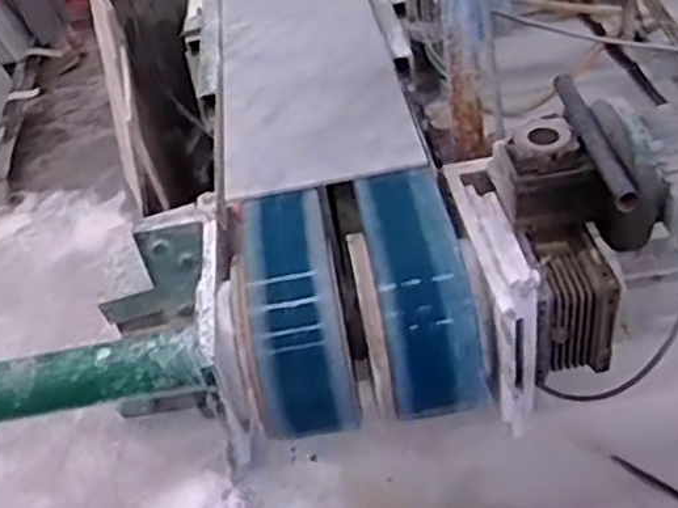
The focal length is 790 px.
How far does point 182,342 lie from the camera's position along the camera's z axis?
1.097 meters

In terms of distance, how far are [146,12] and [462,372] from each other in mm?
1668

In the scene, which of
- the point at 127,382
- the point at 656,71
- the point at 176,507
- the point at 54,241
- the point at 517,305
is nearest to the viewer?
the point at 517,305

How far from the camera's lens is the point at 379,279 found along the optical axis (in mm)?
1030

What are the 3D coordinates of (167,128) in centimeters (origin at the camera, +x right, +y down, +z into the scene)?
(-52.2, -38.1, 236.7)

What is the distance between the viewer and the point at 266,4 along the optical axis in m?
1.594

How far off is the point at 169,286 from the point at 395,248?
39.9 cm

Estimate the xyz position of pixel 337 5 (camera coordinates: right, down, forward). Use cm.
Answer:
(-0.3, -50.3, 159.1)

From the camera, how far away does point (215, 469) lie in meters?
1.705

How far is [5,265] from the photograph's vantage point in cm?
229.7

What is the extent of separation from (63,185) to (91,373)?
5.529ft

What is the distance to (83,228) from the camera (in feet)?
7.933

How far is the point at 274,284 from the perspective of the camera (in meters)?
1.028

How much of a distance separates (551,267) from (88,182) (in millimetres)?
1920

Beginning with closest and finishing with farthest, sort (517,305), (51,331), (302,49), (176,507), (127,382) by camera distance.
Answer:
(517,305), (127,382), (302,49), (176,507), (51,331)

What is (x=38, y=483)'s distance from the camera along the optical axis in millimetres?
1708

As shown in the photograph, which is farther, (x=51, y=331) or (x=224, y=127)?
(x=51, y=331)

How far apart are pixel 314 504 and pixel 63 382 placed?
74.0 centimetres

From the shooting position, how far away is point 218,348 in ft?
3.287

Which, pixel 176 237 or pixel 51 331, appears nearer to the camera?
pixel 176 237

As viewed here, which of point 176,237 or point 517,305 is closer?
point 517,305

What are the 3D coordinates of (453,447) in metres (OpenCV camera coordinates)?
(0.243, 0.413, 1.690)

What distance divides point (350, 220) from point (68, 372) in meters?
0.489
